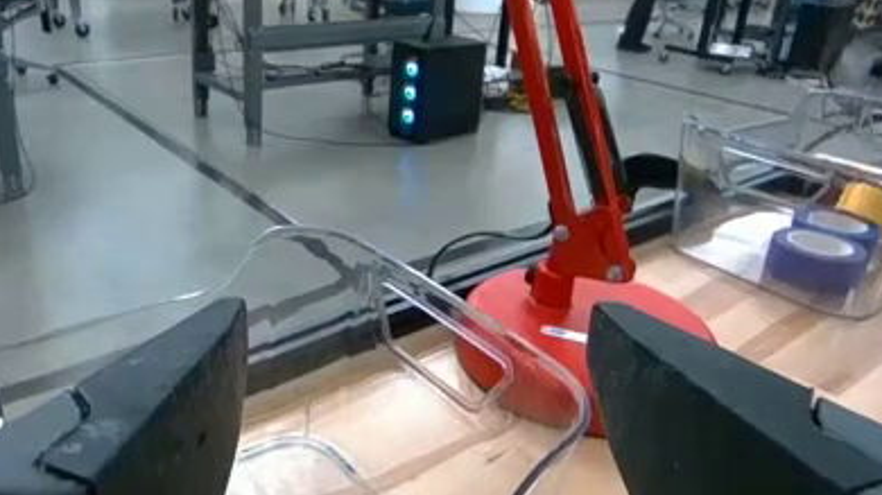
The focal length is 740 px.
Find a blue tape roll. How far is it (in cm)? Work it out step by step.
Location: (817, 261)
Edges: (809, 291), (823, 234)
Size in pixels = √((823 − 809)² + (291 − 234)²) = 59 px
True size ≈ 4.2 cm
Distance = focal length × true size ÷ size in pixels = 740 × 4.2 ÷ 59 = 52.7 cm
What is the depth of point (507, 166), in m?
3.429
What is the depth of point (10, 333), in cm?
202.7
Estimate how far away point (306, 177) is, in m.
3.158
